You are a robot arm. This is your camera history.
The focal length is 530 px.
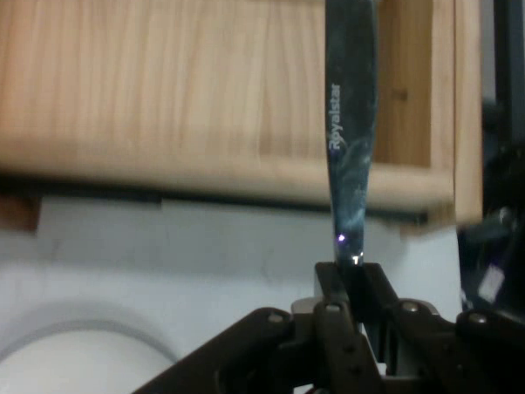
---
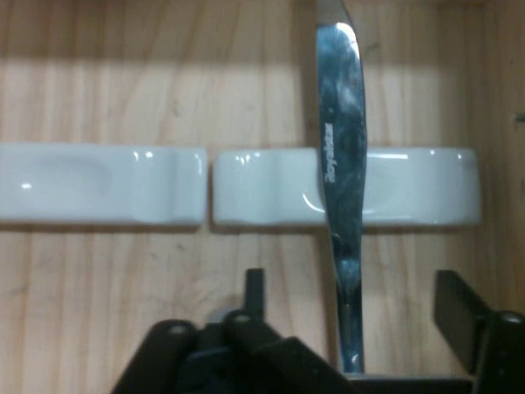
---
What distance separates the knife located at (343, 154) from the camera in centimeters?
around 21.8 cm
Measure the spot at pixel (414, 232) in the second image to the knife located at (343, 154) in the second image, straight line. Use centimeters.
around 4.7 cm
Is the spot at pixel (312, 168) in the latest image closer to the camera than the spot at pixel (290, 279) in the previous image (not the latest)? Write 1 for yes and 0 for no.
1
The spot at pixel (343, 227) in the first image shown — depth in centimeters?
around 17.4 cm
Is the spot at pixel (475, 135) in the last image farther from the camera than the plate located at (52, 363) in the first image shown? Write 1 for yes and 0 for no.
0
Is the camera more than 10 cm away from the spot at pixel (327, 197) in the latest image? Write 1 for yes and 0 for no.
1
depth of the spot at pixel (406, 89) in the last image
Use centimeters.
around 23.8 cm
